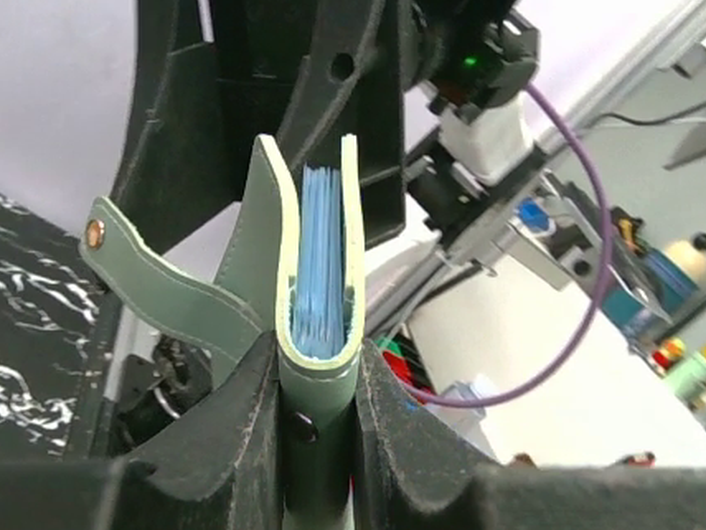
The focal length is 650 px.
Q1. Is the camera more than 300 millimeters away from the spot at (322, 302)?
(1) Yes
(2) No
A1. (2)

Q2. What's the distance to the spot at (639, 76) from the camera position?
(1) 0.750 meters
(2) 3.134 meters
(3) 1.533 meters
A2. (1)

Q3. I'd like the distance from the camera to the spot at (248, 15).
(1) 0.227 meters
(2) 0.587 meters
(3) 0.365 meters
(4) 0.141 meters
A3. (1)

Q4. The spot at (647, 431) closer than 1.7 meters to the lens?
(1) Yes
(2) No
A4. (2)

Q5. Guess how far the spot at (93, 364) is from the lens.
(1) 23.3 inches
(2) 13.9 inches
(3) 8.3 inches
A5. (1)

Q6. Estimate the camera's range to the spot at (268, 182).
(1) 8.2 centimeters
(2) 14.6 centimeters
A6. (2)

